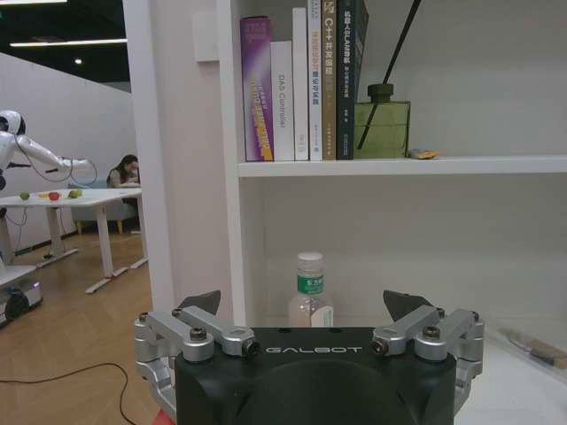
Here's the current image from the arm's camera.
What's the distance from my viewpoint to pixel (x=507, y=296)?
72.2 centimetres
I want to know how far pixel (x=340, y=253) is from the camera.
73.0 centimetres
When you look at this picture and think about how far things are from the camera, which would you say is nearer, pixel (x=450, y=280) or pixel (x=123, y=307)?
pixel (x=450, y=280)
